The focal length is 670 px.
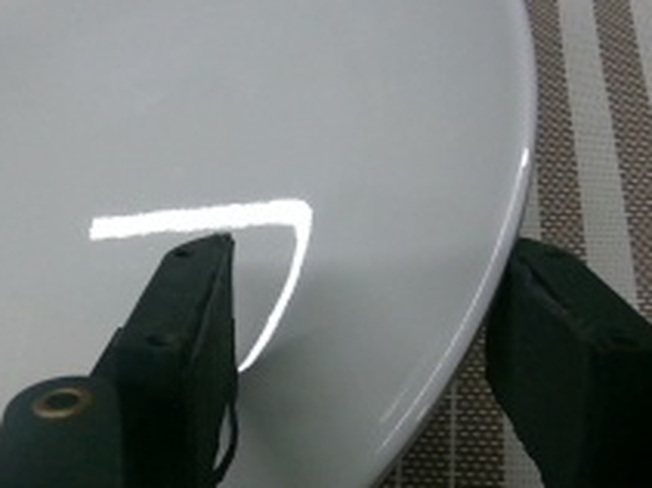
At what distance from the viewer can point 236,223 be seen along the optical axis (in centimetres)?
11.7

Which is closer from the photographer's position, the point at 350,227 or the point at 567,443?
the point at 567,443

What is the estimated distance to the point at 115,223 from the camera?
0.132 meters

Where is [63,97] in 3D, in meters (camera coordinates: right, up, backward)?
(-0.063, 0.035, -0.159)

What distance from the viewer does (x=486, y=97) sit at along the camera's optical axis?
94mm

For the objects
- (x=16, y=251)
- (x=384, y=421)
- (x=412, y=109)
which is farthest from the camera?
(x=16, y=251)

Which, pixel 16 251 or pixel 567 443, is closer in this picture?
pixel 567 443

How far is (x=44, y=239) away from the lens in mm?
137

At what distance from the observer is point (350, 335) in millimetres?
91

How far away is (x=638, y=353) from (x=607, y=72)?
17.3 cm

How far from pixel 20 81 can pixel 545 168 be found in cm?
14.8

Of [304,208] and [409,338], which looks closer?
[409,338]

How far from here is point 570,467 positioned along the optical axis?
7.3cm

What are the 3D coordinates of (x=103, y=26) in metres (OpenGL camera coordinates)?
(-0.055, 0.054, -0.164)

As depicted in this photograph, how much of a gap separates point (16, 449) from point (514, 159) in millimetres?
66

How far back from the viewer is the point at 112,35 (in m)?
0.162

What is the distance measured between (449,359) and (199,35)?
0.099m

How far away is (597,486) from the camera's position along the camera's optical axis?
7.1 centimetres

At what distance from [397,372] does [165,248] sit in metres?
0.057

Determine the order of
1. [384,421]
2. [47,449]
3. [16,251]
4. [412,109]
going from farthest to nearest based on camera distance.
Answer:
[16,251]
[412,109]
[384,421]
[47,449]

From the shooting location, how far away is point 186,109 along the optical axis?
0.457 ft

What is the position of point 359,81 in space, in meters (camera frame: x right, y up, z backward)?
(0.006, 0.027, -0.113)

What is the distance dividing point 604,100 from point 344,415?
166 mm
